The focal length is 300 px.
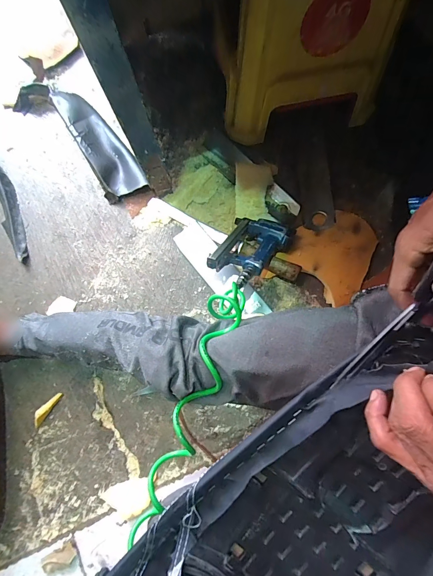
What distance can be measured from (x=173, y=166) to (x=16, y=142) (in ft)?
1.39

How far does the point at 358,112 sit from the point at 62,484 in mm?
1047

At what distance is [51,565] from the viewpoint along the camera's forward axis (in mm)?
578

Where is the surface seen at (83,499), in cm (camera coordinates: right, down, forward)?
(-27.5, 43.5, 62.3)

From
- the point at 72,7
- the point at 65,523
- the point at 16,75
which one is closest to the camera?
the point at 72,7

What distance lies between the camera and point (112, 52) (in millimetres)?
409

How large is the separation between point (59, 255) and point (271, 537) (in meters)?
0.69

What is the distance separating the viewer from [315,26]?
0.54 meters

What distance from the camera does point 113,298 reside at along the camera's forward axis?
27.85 inches

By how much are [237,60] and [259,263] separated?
1.357 feet

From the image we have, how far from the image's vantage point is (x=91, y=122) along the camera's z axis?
0.75 meters

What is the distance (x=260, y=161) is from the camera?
762 millimetres

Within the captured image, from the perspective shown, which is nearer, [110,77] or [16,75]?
[110,77]

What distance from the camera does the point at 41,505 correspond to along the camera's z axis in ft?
2.03

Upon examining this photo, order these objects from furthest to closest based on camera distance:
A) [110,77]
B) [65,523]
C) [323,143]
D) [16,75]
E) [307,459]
[16,75] > [323,143] > [65,523] > [110,77] > [307,459]

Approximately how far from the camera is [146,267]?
2.382 feet

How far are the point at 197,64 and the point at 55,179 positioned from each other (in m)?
0.53

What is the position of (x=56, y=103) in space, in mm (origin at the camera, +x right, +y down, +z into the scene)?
(-398, -461, 754)

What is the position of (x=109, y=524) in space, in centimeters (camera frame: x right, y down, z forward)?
(-21.1, 47.0, 60.0)

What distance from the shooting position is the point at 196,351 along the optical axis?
0.42 metres

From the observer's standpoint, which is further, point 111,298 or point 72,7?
point 111,298

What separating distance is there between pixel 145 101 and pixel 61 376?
0.72 metres

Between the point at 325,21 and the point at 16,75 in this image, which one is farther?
the point at 16,75
